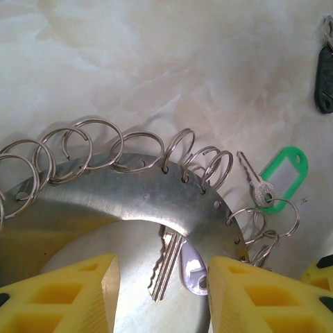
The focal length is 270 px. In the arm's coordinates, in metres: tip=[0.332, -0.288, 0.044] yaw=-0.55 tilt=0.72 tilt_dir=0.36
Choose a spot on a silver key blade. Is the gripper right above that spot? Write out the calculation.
Silver key blade: at (166, 267)
Where the gripper would land: (133, 252)
Error right in the image ≈ 0.016 m
Error up in the image ≈ -0.008 m
Image right, in the arm's axes = (cos(yaw), sin(yaw)) = (cos(-0.55), sin(-0.55)) = (0.853, -0.523)
Image up, in the arm's axes = (-sin(yaw), cos(yaw)) = (0.523, 0.853)
Move = error right × image right + error up × image up = 0.016 × (0.853, -0.523) + (-0.008) × (0.523, 0.853) = (0.009, -0.015) m
Target = tip + move = (0.332, -0.288) + (0.009, -0.015) = (0.341, -0.303) m
Length of the move = √(0.009² + (-0.015)²) = 0.017 m
Lined up (within 0.02 m)? 0.017 < 0.02, so yes
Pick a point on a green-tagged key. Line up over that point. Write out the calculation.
Green-tagged key: at (282, 170)
Where the gripper would land: (133, 252)
Error right in the image ≈ 0.093 m
Error up in the image ≈ 0.041 m
Image right, in the arm's axes = (cos(yaw), sin(yaw)) = (cos(-0.55), sin(-0.55)) = (0.853, -0.523)
Image up, in the arm's axes = (-sin(yaw), cos(yaw)) = (0.523, 0.853)
Move = error right × image right + error up × image up = 0.093 × (0.853, -0.523) + 0.041 × (0.523, 0.853) = (0.101, -0.014) m
Target = tip + move = (0.332, -0.288) + (0.101, -0.014) = (0.433, -0.302) m
Length of the move = √(0.101² + (-0.014)²) = 0.102 m
Lined up already (within 0.02 m)? 0.102 ≥ 0.02, so no
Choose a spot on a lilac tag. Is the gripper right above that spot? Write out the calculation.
Lilac tag: at (193, 269)
Where the gripper would land: (133, 252)
Error right in the image ≈ 0.030 m
Error up in the image ≈ -0.010 m
Image right, in the arm's axes = (cos(yaw), sin(yaw)) = (cos(-0.55), sin(-0.55)) = (0.853, -0.523)
Image up, in the arm's axes = (-sin(yaw), cos(yaw)) = (0.523, 0.853)
Move = error right × image right + error up × image up = 0.030 × (0.853, -0.523) + (-0.010) × (0.523, 0.853) = (0.020, -0.024) m
Target = tip + move = (0.332, -0.288) + (0.020, -0.024) = (0.352, -0.312) m
Length of the move = √(0.020² + (-0.024)²) = 0.031 m
Lined up (within 0.02 m)? 0.031 ≥ 0.02, so no
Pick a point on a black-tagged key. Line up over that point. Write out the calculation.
Black-tagged key: at (327, 69)
Where the gripper would land: (133, 252)
Error right in the image ≈ 0.136 m
Error up in the image ≈ 0.111 m
Image right, in the arm's axes = (cos(yaw), sin(yaw)) = (cos(-0.55), sin(-0.55)) = (0.853, -0.523)
Image up, in the arm's axes = (-sin(yaw), cos(yaw)) = (0.523, 0.853)
Move = error right × image right + error up × image up = 0.136 × (0.853, -0.523) + 0.111 × (0.523, 0.853) = (0.174, 0.024) m
Target = tip + move = (0.332, -0.288) + (0.174, 0.024) = (0.506, -0.264) m
Length of the move = √(0.174² + 0.024²) = 0.176 m
Lined up already (within 0.02 m)? 0.176 ≥ 0.02, so no
